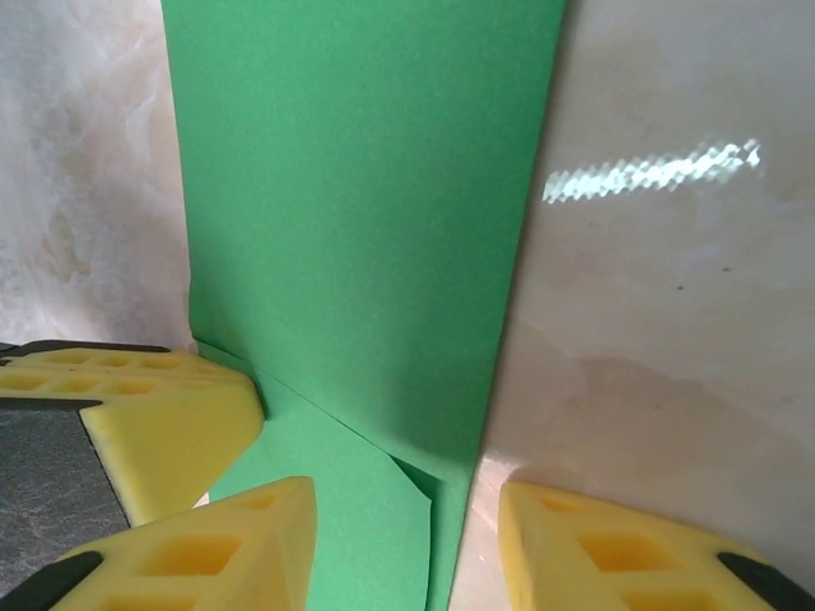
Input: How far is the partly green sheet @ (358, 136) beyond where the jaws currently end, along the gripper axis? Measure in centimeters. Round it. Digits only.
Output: 2
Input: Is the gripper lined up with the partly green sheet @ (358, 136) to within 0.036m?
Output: no
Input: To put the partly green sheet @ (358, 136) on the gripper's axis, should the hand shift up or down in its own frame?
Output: up
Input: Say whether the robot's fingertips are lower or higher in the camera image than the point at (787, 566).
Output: higher
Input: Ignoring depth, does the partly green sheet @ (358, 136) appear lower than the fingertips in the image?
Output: no
